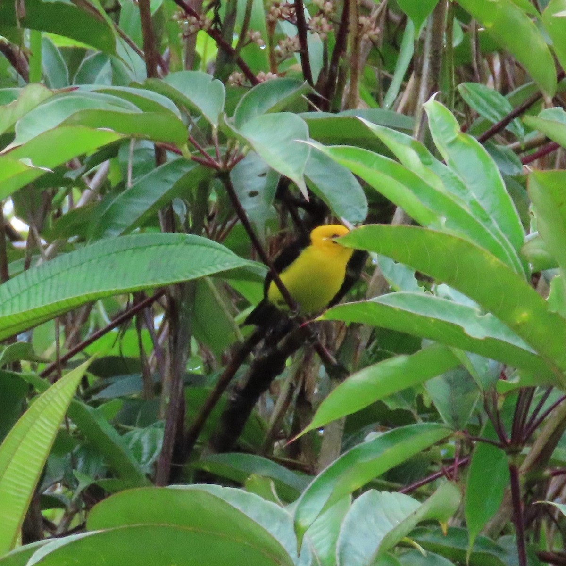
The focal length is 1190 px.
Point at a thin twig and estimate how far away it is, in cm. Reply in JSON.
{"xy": [220, 390], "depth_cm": 135.0}
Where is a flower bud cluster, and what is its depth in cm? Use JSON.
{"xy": [192, 22], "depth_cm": 136.0}
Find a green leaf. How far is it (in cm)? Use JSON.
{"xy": [445, 326], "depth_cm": 97.3}
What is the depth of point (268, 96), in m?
1.235
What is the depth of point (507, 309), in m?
0.970
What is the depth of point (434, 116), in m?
1.069
